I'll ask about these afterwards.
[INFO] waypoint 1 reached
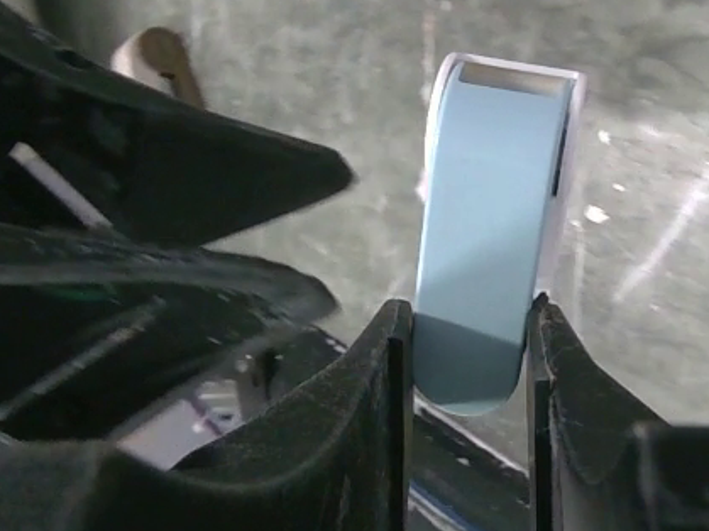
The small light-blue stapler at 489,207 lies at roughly 5 inches from the camera.
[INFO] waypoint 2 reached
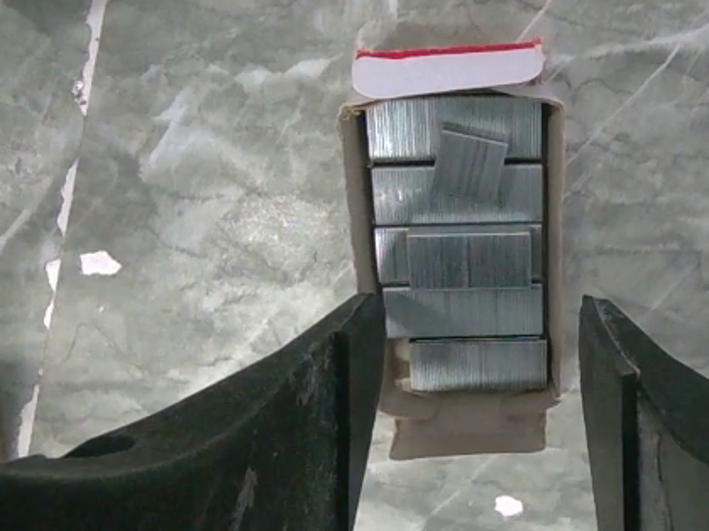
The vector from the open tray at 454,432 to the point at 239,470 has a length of 4 inches.
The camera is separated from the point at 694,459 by 2 inches.
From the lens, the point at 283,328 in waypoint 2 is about 7 inches away.
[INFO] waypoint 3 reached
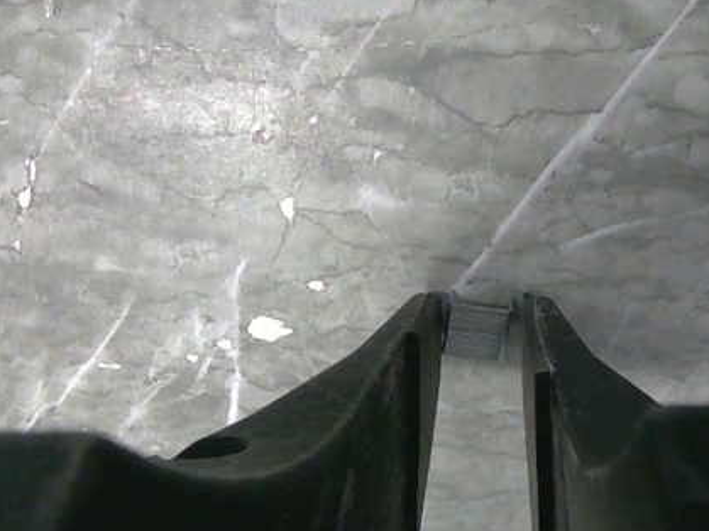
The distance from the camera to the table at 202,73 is 5 inches.
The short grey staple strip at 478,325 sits 6 inches from the camera.
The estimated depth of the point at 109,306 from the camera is 6 inches.
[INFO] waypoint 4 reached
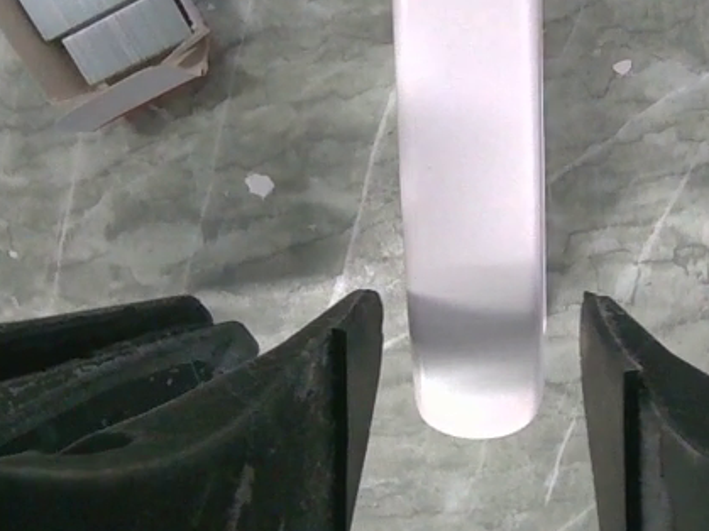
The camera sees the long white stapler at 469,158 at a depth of 6 inches.
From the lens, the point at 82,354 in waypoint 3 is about 7 inches away.
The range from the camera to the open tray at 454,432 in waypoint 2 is 7 inches.
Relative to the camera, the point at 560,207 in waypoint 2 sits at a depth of 6 inches.
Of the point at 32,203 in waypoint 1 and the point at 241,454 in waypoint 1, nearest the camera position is the point at 241,454 in waypoint 1.
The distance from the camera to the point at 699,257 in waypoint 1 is 9 inches.
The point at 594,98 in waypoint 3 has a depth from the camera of 5 inches.
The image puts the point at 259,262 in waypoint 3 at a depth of 6 inches.
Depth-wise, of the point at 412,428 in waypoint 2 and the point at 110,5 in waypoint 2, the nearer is the point at 110,5 in waypoint 2.
